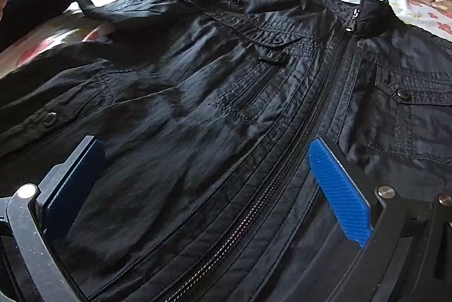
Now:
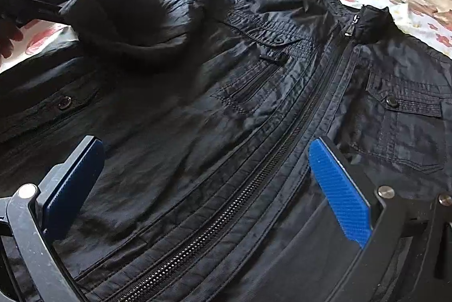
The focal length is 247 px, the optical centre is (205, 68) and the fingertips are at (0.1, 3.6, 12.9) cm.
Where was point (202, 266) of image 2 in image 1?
[209, 300]
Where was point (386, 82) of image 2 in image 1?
[394, 74]
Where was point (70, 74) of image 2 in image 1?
[56, 88]
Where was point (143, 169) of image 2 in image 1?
[136, 190]
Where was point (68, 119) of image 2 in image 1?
[54, 137]
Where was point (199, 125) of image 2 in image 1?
[197, 138]
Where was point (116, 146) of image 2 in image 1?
[106, 165]
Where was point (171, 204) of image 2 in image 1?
[169, 229]
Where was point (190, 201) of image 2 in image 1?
[191, 225]
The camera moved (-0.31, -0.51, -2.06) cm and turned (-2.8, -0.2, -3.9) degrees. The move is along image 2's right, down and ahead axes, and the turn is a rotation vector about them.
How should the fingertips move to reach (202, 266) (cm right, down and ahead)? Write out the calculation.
Same point in image 1: (209, 300)
Lens distortion: too large to triangulate
Estimated depth ≈ 10.0 cm
Right of the camera ≈ -0.2 cm
Down from the camera ≈ 10.5 cm
From the fingertips = (right, down, depth) - fingertips = (-0.2, 10.5, 10.0) - (0.1, 3.6, 12.9) = (-0.3, 6.9, -2.9) cm
Would closing now pinch that exact spot? no
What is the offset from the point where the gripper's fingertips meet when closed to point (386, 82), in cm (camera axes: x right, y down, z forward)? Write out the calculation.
Same point in image 1: (394, 74)
Lens distortion: too large to triangulate
Estimated depth ≈ 24.3 cm
Right of the camera ≈ 22.1 cm
Down from the camera ≈ 1.7 cm
From the fingertips = (right, down, depth) - fingertips = (22.1, 1.7, 24.3) - (0.1, 3.6, 12.9) = (22.0, -1.9, 11.4) cm
Would closing now pinch that exact spot? no
